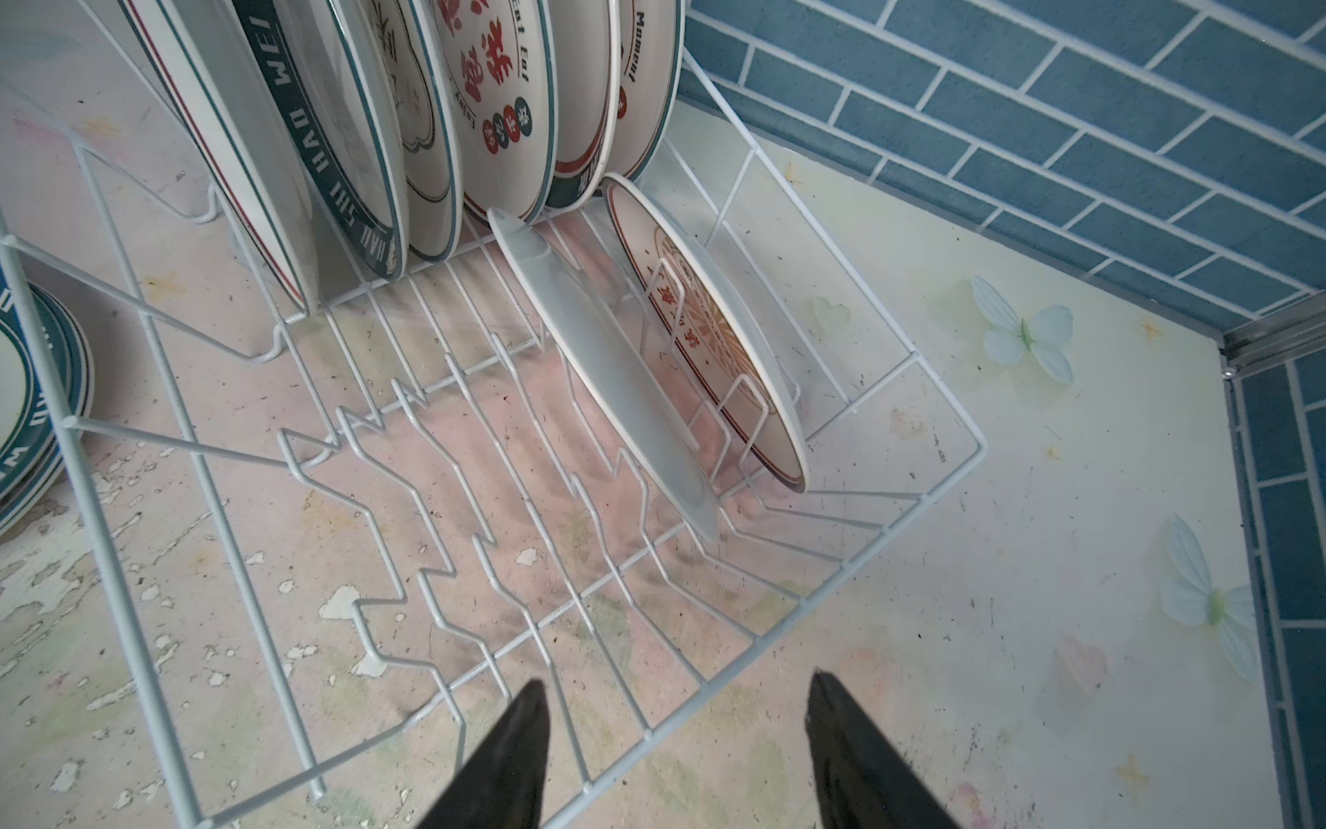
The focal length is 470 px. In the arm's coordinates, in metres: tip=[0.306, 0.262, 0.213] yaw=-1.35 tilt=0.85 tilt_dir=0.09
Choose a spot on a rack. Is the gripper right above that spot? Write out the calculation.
Rack: at (463, 418)
Going straight down, the gripper lands at: (617, 655)
Gap right in the picture ~ -0.106 m
Gap up in the picture ~ 0.134 m
Picture right, in the arm's axes = (cos(yaw), sin(yaw)) = (cos(-1.35), sin(-1.35)) = (0.219, -0.976)
Picture up, in the arm's axes = (-sin(yaw), cos(yaw)) = (0.976, 0.219)
Move = gap right * picture right + gap up * picture up = -0.106 * (0.219, -0.976) + 0.134 * (0.976, 0.219) = (0.108, 0.133) m
Target = tip + move = (0.306, 0.262) + (0.108, 0.133) = (0.414, 0.395) m
Distance to move = sqrt(0.108**2 + 0.133**2) = 0.171 m
Lined up (within 0.02 m)? 0.171 >= 0.02, so no
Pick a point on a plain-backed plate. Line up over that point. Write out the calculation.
Plain-backed plate: at (190, 36)
Going straight down, the gripper lands at: (617, 655)
Gap right in the picture ~ -0.162 m
Gap up in the picture ~ 0.191 m
Picture right, in the arm's axes = (cos(yaw), sin(yaw)) = (cos(-1.35), sin(-1.35)) = (0.219, -0.976)
Picture up, in the arm's axes = (-sin(yaw), cos(yaw)) = (0.976, 0.219)
Move = gap right * picture right + gap up * picture up = -0.162 * (0.219, -0.976) + 0.191 * (0.976, 0.219) = (0.151, 0.200) m
Target = tip + move = (0.306, 0.262) + (0.151, 0.200) = (0.457, 0.462) m
Distance to move = sqrt(0.151**2 + 0.200**2) = 0.251 m
Lined up already (within 0.02 m)? 0.251 >= 0.02, so no
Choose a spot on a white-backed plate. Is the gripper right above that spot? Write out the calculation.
White-backed plate: at (494, 39)
Going straight down, the gripper lands at: (617, 655)
Gap right in the picture ~ -0.085 m
Gap up in the picture ~ 0.293 m
Picture right, in the arm's axes = (cos(yaw), sin(yaw)) = (cos(-1.35), sin(-1.35)) = (0.219, -0.976)
Picture up, in the arm's axes = (-sin(yaw), cos(yaw)) = (0.976, 0.219)
Move = gap right * picture right + gap up * picture up = -0.085 * (0.219, -0.976) + 0.293 * (0.976, 0.219) = (0.267, 0.147) m
Target = tip + move = (0.306, 0.262) + (0.267, 0.147) = (0.573, 0.409) m
Distance to move = sqrt(0.267**2 + 0.147**2) = 0.305 m
Lined up (within 0.02 m)? 0.305 >= 0.02, so no
